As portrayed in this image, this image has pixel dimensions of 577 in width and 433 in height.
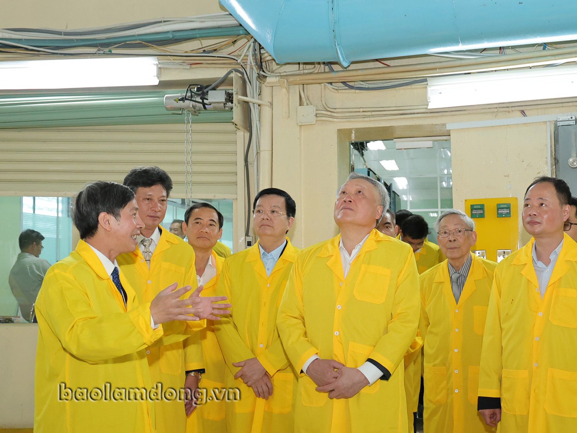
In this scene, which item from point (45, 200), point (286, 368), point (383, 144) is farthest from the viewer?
point (383, 144)

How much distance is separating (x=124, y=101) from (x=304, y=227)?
6.03ft

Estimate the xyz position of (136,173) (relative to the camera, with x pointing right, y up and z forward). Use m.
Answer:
(-0.87, 0.24, 3.25)

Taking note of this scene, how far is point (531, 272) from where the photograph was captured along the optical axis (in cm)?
289

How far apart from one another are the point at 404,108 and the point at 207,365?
248 centimetres

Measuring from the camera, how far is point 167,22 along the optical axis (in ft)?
14.7

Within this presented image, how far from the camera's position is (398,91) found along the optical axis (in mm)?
4606

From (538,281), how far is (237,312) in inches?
63.4

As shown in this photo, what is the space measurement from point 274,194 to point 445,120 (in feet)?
6.11

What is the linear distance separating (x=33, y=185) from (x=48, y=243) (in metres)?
0.56

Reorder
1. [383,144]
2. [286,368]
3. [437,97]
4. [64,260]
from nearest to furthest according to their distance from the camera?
[64,260] → [286,368] → [437,97] → [383,144]

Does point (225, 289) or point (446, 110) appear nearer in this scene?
point (225, 289)

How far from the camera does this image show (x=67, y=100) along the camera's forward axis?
4.80m

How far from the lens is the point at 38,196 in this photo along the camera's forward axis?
5.17 meters

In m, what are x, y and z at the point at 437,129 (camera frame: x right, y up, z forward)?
(1.21, 0.71, 4.74)

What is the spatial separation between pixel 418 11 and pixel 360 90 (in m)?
1.32

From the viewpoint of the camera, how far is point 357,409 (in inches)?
99.8

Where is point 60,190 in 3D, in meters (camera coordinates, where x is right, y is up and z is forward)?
(-2.03, 0.23, 5.05)

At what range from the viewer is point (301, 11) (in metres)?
3.56

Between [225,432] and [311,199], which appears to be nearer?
[225,432]

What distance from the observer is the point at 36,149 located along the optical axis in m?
5.08

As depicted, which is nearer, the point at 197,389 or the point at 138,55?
the point at 197,389

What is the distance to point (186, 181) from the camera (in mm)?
5018
